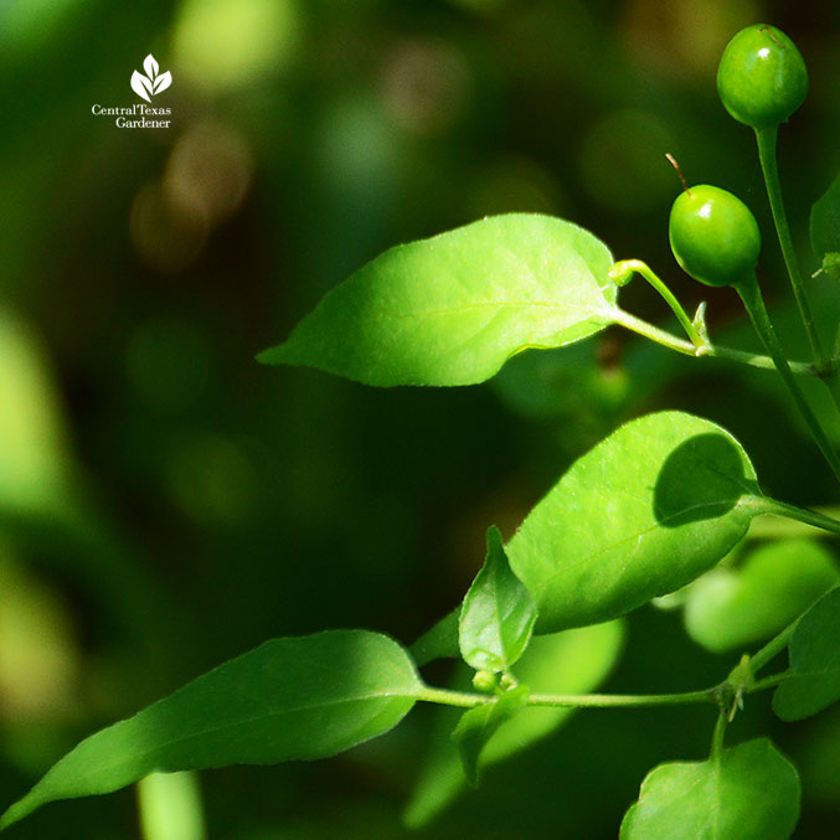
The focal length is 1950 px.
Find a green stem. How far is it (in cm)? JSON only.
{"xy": [808, 320], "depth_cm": 14.9}
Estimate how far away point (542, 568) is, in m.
0.155
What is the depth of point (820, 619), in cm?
14.8
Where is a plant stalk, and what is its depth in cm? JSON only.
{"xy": [797, 395], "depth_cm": 15.0}
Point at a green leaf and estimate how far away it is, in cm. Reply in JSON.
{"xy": [459, 303], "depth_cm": 15.4}
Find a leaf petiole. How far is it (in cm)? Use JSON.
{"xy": [571, 700], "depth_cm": 15.1}
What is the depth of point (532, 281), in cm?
15.4
